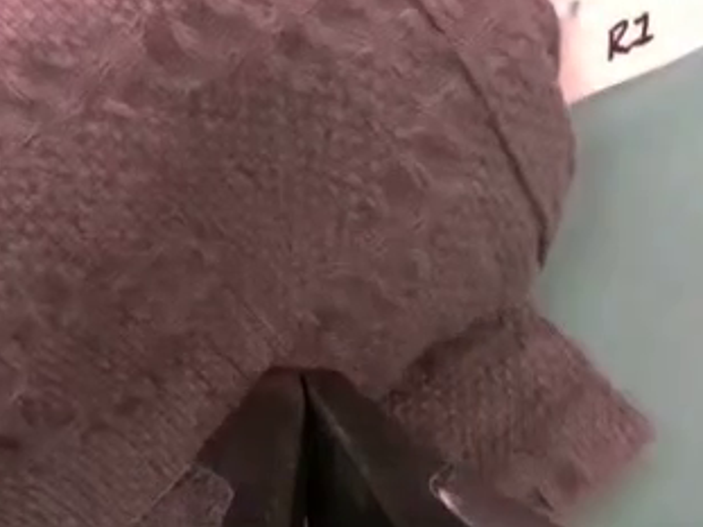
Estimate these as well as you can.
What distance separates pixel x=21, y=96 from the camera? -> 9.4 centimetres.
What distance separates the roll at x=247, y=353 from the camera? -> 11.1 centimetres.
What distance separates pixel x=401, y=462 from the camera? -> 7.6 centimetres.
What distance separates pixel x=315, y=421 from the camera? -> 8.9 centimetres.
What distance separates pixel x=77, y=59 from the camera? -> 9.5 centimetres.
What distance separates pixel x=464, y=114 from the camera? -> 11.1 centimetres.
